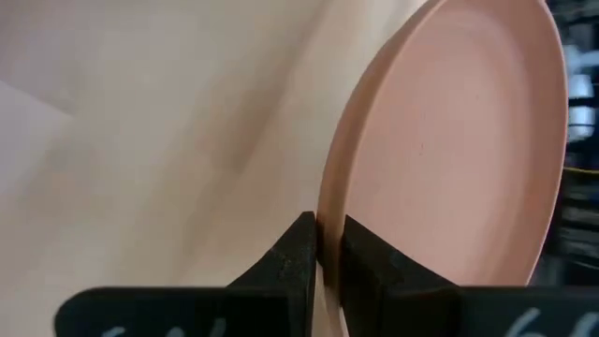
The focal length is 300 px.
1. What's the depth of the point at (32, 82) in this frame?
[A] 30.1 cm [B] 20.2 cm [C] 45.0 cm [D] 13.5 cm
D
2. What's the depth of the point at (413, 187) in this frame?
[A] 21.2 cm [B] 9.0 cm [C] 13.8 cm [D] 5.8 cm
C
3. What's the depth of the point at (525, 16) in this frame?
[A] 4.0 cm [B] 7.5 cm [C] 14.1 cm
C
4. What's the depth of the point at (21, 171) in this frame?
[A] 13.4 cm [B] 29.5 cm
A
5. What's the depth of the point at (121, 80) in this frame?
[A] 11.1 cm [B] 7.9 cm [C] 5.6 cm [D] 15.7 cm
D
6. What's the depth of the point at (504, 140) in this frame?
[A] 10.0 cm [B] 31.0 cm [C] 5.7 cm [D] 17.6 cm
D
